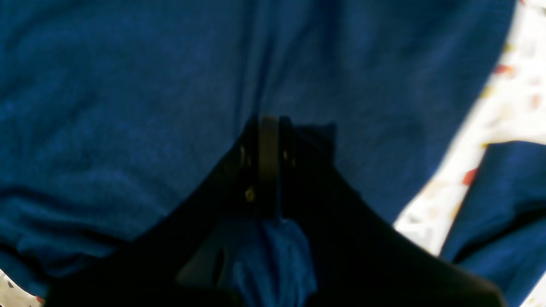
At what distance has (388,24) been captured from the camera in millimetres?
123

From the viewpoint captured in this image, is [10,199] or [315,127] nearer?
[315,127]

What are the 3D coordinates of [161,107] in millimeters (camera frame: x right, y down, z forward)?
(-70, -29, 145)

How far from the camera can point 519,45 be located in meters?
0.12

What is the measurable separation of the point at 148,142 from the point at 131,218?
2.28 inches

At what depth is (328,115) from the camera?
136mm

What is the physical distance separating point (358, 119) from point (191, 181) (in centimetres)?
11.1

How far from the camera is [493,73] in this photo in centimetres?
12.3

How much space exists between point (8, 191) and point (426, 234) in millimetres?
294

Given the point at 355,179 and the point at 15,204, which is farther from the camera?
the point at 15,204

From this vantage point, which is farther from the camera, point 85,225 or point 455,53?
point 85,225

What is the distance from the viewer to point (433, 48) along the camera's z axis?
123 mm

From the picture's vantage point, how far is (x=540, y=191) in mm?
134

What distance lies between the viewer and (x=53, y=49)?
0.14 m

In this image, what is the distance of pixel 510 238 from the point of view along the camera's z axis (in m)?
0.14

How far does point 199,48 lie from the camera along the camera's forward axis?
0.14m

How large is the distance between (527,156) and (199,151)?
0.19m

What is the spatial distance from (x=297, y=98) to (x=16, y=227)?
231 millimetres

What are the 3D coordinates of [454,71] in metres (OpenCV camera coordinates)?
(0.097, -0.044, 0.125)

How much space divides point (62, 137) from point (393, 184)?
0.713 feet

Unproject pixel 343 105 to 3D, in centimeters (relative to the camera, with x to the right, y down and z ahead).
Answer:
(4.0, -2.8, 13.4)
